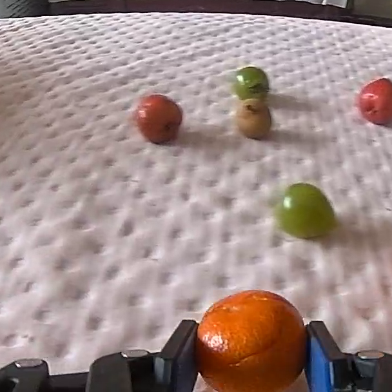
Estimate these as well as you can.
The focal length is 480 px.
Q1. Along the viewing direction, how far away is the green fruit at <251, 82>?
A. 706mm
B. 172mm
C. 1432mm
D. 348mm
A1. D. 348mm

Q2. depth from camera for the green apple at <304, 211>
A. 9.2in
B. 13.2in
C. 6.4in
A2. A. 9.2in

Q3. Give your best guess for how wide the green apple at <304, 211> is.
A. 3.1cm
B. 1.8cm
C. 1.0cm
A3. A. 3.1cm

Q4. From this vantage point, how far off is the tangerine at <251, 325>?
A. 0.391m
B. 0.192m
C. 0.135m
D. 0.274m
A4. C. 0.135m

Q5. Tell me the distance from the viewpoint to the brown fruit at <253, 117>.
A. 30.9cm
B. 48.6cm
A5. A. 30.9cm

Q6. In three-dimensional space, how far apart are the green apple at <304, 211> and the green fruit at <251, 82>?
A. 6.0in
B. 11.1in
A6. A. 6.0in

